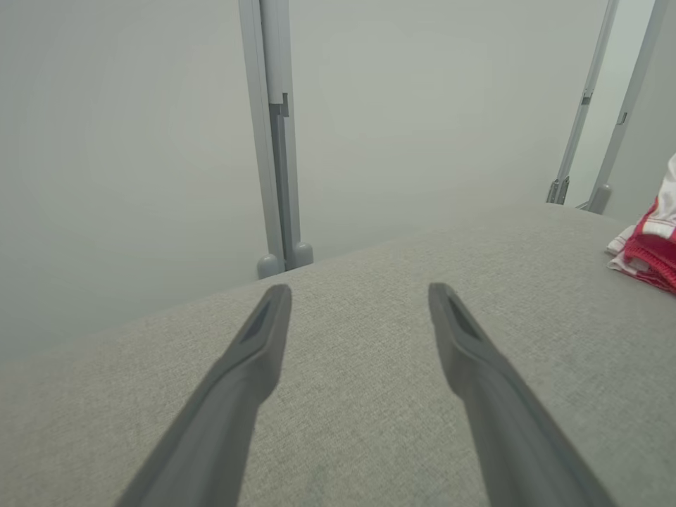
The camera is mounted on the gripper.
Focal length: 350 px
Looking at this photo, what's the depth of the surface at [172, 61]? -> 45.7 cm
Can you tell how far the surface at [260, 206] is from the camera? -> 60.2 cm
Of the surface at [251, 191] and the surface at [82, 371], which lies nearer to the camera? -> the surface at [82, 371]
